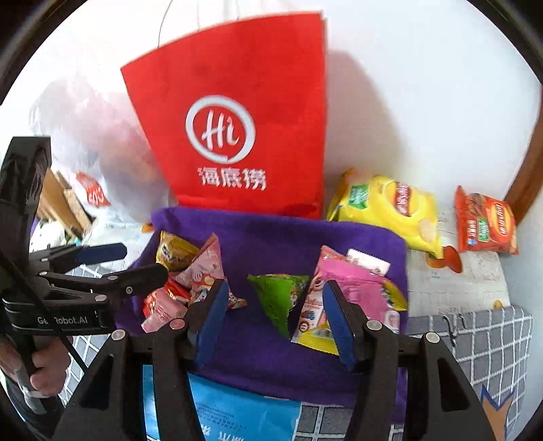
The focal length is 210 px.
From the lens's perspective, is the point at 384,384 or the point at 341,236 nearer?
the point at 384,384

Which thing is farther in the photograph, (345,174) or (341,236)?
(345,174)

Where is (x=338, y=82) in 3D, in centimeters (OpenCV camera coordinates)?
(8.7, -20.2, 22.5)

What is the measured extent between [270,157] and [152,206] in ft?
0.75

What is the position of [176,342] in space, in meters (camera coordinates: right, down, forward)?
(-0.037, 0.042, 0.065)

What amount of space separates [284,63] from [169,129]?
0.513 ft

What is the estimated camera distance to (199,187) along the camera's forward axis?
0.912ft

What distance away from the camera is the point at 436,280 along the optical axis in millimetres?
226

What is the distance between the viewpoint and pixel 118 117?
0.723ft

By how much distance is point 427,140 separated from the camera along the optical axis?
0.814 feet

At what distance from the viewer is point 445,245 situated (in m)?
0.26

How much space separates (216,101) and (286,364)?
0.903 ft

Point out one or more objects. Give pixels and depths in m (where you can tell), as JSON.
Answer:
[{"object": "tall red bag", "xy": [238, 119], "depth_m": 0.187}, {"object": "blue packet", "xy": [238, 414]}, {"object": "orange-red bag", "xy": [485, 224]}, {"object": "green packet", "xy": [282, 299], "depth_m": 0.178}, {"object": "purple cloth", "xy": [272, 237], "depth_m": 0.281}, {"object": "magenta packet", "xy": [353, 282], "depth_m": 0.178}]

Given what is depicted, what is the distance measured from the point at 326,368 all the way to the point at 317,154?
0.22 m

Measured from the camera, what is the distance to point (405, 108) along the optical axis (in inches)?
8.83

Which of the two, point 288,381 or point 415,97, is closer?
point 288,381

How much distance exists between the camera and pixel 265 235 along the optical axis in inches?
11.15

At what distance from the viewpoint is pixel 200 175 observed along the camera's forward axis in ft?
0.86
